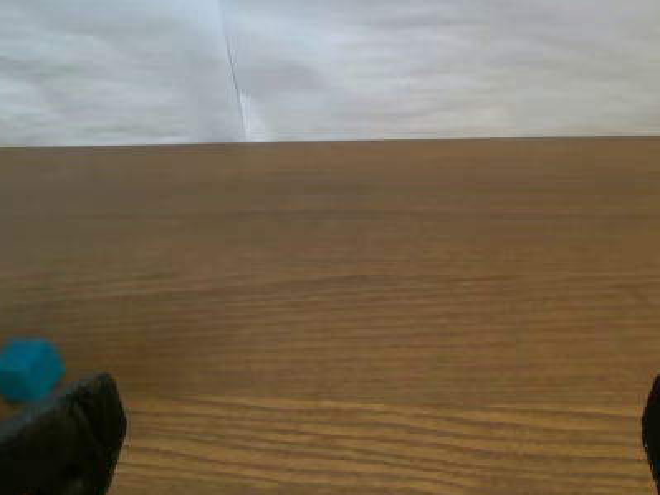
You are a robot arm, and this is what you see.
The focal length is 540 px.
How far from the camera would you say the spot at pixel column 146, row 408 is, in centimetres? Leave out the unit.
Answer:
33.4
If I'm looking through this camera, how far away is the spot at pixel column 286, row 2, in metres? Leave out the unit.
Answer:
0.563
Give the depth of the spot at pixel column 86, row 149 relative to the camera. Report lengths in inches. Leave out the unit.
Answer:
27.5
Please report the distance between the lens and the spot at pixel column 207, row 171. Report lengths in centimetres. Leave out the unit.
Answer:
61.2
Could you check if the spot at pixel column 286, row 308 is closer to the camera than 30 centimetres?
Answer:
No.
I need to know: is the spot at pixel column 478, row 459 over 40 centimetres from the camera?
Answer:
No.
